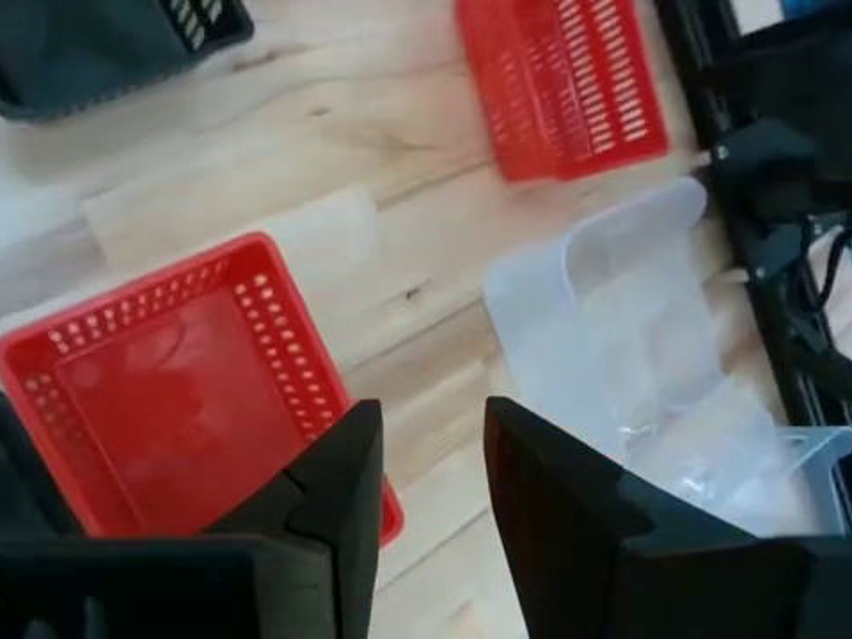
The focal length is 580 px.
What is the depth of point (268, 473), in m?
0.297
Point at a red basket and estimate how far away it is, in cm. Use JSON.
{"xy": [171, 400], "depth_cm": 27.8}
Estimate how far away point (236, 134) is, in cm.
30.8
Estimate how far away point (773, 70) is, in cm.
28.9
